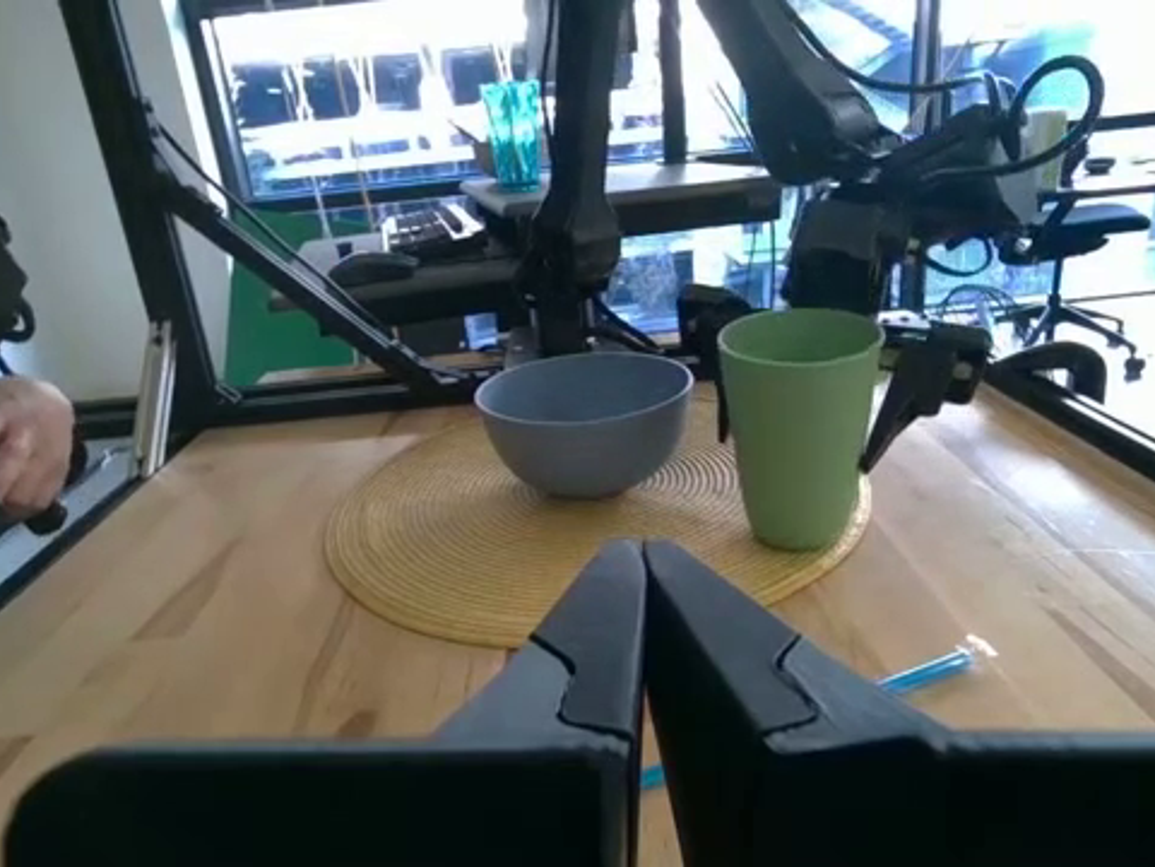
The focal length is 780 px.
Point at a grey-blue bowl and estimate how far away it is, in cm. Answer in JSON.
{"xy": [605, 429], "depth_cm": 46.2}
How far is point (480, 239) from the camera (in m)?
1.142
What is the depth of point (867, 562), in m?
0.432
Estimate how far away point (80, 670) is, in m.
0.401
